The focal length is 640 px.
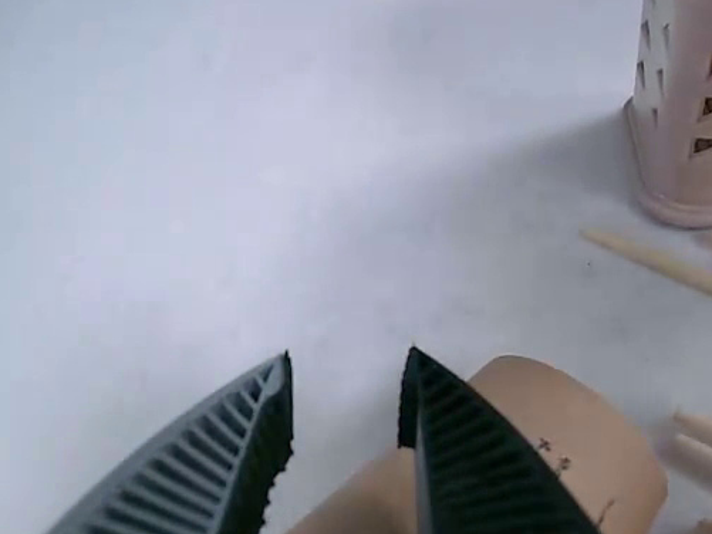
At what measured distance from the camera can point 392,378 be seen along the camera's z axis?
214 mm

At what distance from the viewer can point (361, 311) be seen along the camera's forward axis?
0.231 meters

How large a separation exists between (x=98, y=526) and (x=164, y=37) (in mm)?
332

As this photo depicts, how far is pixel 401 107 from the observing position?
287mm

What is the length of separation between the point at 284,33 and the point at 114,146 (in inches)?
4.23

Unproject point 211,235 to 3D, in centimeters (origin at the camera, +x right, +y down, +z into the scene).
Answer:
(-6.1, -1.3, 26.7)

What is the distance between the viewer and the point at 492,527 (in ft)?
0.281

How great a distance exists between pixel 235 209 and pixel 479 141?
0.106 meters

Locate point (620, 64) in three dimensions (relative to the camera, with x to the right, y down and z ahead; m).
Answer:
(0.110, -0.085, 0.273)

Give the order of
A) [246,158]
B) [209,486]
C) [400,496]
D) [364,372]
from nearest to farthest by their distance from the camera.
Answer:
[209,486] < [400,496] < [364,372] < [246,158]

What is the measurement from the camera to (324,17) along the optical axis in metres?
0.339

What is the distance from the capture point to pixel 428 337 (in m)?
0.220

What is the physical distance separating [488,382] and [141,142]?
226 millimetres

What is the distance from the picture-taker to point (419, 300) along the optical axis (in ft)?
0.750

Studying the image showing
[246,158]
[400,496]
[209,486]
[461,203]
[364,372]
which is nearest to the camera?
[209,486]

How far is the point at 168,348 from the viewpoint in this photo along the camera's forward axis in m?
0.239

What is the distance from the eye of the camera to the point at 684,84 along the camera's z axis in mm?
186

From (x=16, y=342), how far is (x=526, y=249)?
20.3 cm

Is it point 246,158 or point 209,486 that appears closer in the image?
point 209,486

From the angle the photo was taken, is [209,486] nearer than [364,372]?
Yes

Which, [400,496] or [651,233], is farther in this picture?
[651,233]

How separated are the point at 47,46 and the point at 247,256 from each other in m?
0.231

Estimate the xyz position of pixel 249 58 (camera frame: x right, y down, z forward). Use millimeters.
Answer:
(-56, -109, 332)
